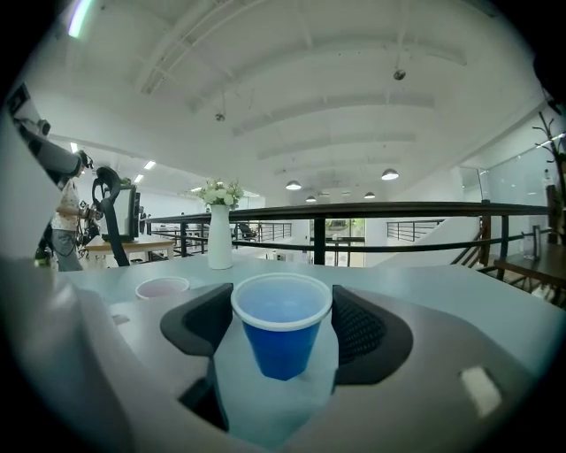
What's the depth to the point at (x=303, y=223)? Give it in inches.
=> 290.8 in
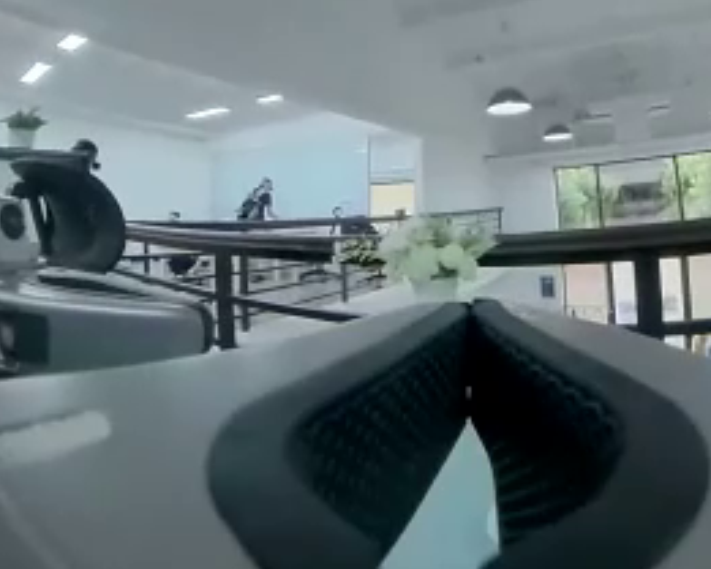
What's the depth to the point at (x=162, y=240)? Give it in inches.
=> 74.4 in
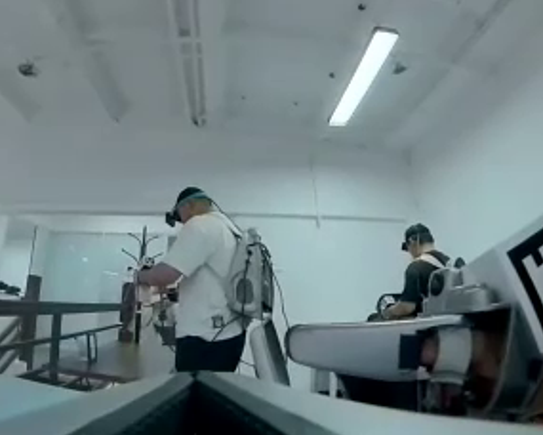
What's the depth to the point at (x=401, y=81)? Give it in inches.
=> 119.8 in
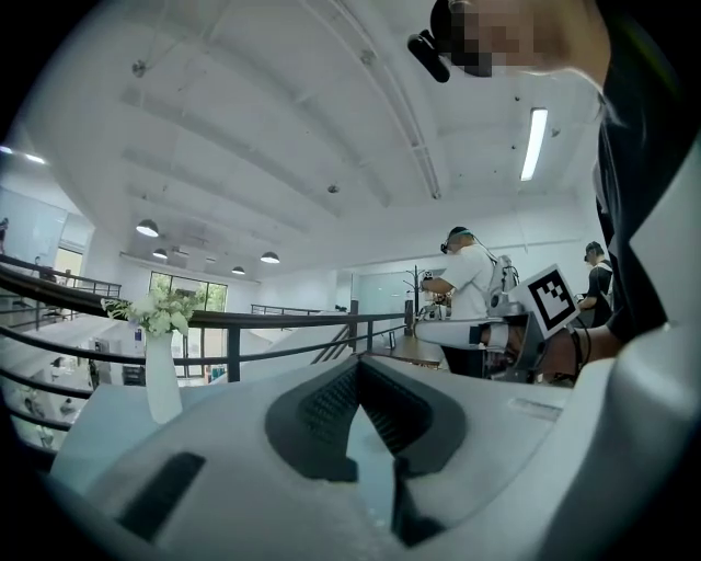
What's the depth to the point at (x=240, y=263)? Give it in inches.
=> 213.9 in
